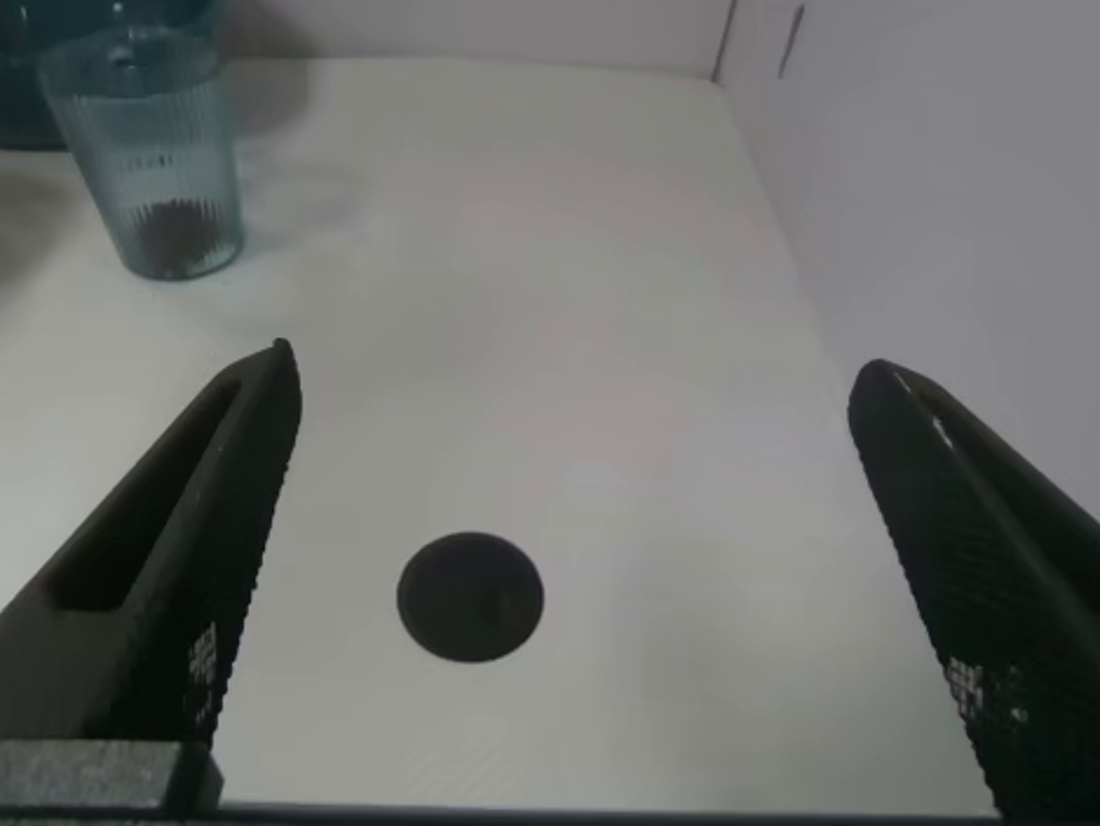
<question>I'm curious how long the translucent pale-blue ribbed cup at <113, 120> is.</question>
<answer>13.3 cm end to end.</answer>
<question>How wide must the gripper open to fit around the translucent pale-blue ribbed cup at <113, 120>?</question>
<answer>Maybe 7.4 cm.</answer>
